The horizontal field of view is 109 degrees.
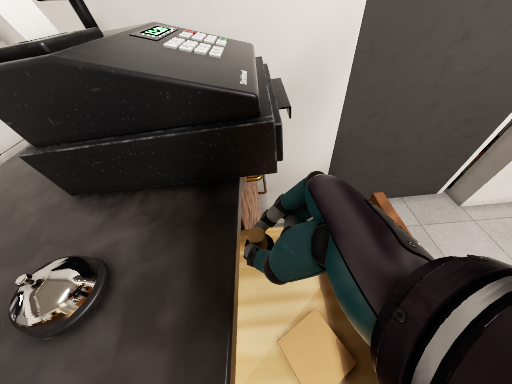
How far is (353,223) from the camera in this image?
0.273 feet

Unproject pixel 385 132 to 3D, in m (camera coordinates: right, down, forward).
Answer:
(0.640, -0.294, 0.897)

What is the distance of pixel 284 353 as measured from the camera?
0.304 meters

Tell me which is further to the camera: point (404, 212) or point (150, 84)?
point (404, 212)

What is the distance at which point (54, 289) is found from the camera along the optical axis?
0.602ft

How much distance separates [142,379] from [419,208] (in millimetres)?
1575

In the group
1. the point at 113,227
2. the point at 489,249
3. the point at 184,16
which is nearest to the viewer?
the point at 113,227

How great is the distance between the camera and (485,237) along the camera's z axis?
1029 mm

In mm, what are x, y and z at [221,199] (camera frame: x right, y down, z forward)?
(-56, 12, 295)

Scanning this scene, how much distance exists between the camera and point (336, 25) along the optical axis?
1.670 ft

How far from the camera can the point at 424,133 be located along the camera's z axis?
90.7cm

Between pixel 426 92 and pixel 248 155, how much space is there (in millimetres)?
944

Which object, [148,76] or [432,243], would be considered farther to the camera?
[432,243]

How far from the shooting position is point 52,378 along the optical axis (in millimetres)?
171

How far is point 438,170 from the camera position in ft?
3.597

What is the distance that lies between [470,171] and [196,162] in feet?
5.221

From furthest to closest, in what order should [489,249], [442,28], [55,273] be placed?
1. [489,249]
2. [442,28]
3. [55,273]

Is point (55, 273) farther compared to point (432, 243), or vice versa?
point (432, 243)

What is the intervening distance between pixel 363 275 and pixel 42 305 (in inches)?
11.09

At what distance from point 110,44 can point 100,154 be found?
0.155m

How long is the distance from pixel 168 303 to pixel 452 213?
1.641 m

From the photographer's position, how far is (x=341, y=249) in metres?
0.078

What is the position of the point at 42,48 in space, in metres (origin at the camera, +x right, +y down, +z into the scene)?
(-0.239, -0.161, 0.203)
